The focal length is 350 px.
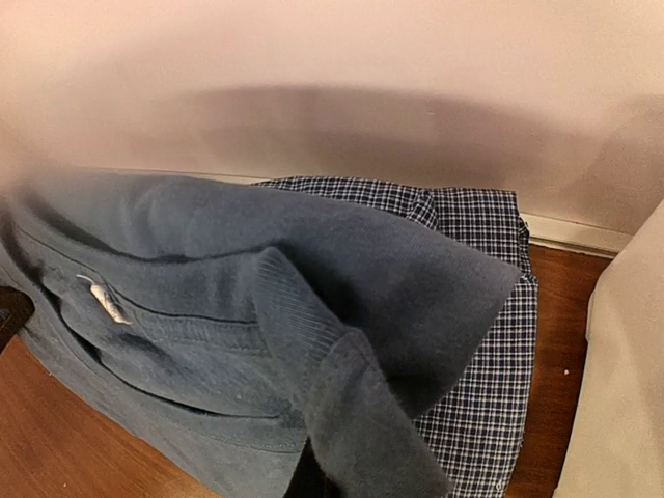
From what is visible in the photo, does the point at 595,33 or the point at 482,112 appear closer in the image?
the point at 595,33

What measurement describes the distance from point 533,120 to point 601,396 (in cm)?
17.7

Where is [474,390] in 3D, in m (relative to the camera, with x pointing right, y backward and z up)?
(0.084, -0.192, -0.088)

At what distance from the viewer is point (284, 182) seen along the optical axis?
0.870ft

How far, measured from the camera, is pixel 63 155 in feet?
1.623

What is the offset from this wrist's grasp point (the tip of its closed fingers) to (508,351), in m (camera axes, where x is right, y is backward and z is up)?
(0.106, -0.103, -0.010)

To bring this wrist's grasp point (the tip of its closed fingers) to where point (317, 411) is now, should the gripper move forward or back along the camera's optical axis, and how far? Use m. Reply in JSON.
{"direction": "back", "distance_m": 0.023}

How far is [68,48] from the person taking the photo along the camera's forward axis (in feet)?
0.744

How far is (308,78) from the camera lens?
21.8 centimetres

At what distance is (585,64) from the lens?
135mm

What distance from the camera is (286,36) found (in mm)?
189

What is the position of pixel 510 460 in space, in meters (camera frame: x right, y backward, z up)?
(0.108, -0.172, -0.132)

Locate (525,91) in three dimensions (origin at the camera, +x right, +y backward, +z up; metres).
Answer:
(0.109, -0.170, 0.090)

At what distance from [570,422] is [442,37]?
27.2cm

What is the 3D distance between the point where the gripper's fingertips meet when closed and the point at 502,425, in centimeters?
14.2

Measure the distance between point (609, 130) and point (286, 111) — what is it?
23.1 cm

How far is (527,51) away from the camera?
0.478ft

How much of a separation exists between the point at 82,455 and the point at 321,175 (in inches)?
16.92

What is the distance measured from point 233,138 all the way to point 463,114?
212 millimetres

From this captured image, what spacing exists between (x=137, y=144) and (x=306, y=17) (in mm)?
315

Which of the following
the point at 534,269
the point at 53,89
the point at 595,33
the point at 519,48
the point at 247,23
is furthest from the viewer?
the point at 53,89

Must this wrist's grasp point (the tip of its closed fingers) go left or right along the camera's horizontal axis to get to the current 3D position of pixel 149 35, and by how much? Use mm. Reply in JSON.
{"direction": "left", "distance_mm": 142}

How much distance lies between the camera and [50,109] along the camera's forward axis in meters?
0.347

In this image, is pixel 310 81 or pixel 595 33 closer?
pixel 595 33

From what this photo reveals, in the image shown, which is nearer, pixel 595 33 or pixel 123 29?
pixel 595 33

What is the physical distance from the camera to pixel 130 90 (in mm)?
277

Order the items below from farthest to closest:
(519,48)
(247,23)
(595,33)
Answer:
(247,23)
(519,48)
(595,33)
